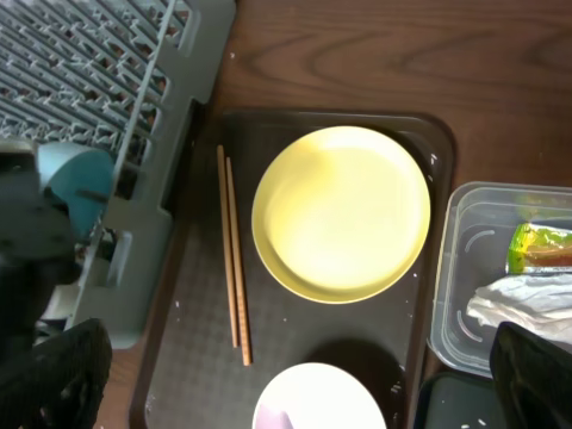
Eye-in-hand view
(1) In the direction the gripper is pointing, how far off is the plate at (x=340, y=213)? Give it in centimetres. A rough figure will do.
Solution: 30 cm
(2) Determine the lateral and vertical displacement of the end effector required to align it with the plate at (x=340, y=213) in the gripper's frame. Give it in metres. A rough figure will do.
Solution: right 0.05 m; down 0.10 m
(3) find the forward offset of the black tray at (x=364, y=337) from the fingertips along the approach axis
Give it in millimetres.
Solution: 221 mm
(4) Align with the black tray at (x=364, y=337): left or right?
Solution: right
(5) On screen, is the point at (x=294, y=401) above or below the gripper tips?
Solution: below
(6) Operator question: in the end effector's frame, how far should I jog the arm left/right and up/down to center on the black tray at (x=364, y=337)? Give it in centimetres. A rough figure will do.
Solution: right 7 cm; down 20 cm
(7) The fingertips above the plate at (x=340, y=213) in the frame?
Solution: no
